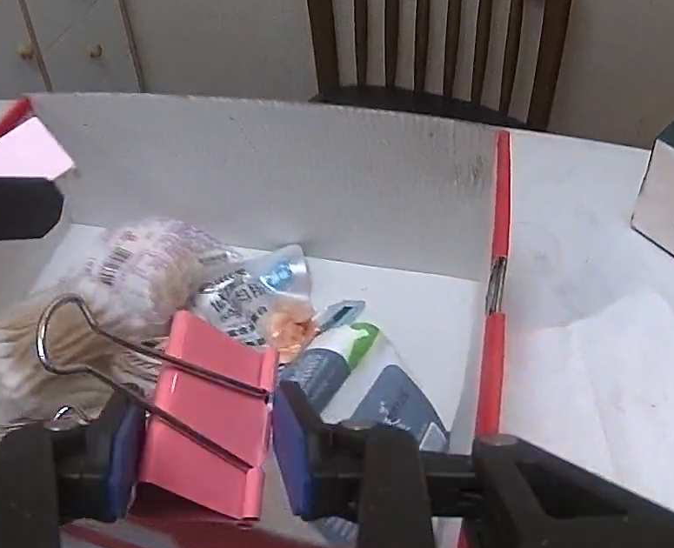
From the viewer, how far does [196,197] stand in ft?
1.249

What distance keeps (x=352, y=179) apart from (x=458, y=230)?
2.59 inches

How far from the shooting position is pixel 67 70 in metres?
0.946

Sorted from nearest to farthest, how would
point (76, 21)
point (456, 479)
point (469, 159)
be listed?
point (456, 479), point (469, 159), point (76, 21)

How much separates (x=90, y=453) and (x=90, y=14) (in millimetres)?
1077

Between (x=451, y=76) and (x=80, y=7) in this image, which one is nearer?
(x=80, y=7)

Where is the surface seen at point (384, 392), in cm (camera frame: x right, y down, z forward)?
(2.2, 5.3, 28.6)

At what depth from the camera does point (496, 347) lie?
0.726 ft

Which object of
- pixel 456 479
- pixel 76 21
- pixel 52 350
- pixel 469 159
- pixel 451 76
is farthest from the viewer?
pixel 451 76

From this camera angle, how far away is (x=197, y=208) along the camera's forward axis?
38.7cm

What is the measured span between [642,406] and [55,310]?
12.13 inches

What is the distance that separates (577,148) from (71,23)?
2.705 feet

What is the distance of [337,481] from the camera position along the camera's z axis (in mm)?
97

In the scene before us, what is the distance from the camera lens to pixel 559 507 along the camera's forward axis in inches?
3.21

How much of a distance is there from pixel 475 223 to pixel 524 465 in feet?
0.891

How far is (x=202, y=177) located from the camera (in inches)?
14.53

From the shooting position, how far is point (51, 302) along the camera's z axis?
0.957ft

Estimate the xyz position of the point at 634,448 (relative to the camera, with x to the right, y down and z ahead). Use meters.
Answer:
(0.157, 0.089, 0.303)

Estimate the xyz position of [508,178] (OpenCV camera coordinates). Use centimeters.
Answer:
(7.8, -4.1, 28.3)

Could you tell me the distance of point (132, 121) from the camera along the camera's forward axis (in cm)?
34.9

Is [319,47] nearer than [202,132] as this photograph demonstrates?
No

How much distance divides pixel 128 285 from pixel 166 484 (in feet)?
0.664
